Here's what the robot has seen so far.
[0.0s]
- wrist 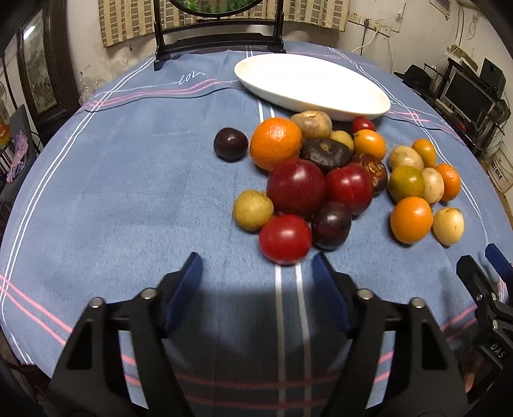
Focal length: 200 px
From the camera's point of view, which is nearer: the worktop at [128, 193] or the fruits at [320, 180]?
The fruits

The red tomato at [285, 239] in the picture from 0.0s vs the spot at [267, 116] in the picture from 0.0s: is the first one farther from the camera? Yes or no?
No

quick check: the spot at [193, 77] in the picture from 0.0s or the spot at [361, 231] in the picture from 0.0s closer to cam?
The spot at [361, 231] in the picture from 0.0s

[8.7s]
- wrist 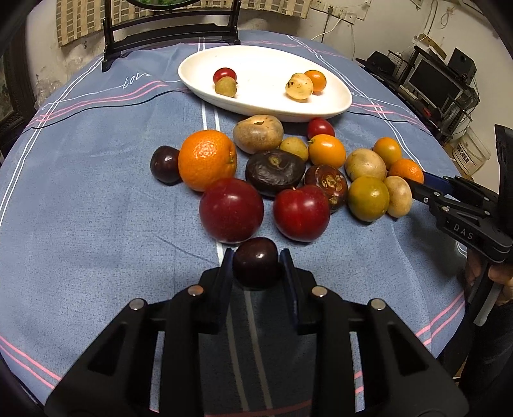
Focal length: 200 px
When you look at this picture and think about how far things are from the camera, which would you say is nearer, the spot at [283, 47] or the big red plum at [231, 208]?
The big red plum at [231, 208]

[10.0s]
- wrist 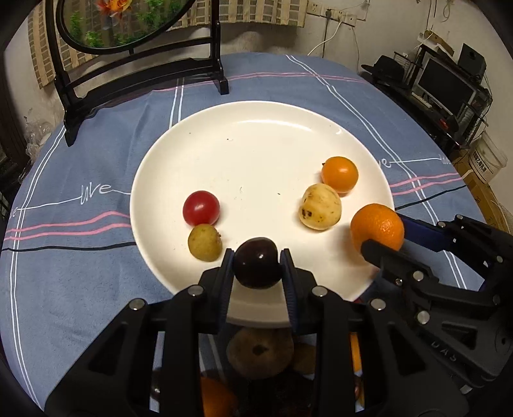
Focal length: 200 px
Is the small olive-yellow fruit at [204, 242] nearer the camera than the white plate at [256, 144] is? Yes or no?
Yes

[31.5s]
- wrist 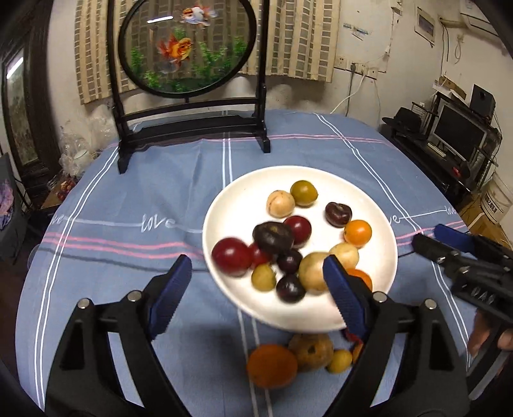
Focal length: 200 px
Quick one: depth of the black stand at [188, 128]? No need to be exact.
About 422 mm

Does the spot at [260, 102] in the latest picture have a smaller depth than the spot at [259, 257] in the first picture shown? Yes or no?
No

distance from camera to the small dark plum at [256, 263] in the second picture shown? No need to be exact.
About 105 mm

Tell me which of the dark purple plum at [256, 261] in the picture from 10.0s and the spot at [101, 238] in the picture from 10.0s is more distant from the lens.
The spot at [101, 238] in the picture from 10.0s

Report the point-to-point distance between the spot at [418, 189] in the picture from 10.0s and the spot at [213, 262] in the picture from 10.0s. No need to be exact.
About 281 mm

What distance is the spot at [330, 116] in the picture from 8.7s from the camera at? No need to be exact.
About 200 mm

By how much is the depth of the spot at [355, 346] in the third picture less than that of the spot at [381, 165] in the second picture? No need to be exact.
68 mm

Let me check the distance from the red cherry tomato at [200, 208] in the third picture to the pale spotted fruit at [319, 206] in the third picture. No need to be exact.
About 93 mm

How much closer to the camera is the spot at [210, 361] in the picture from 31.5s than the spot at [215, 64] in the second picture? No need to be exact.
126 mm

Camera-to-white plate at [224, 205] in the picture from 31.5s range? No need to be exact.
About 267 mm

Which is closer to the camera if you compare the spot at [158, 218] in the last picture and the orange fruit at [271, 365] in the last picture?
The orange fruit at [271, 365] in the last picture

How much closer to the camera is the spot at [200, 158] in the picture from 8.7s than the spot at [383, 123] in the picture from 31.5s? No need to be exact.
1016 mm

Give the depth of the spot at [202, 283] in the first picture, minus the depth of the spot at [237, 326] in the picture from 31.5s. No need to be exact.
-62 mm

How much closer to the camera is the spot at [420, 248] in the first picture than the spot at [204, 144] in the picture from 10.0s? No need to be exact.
98 mm

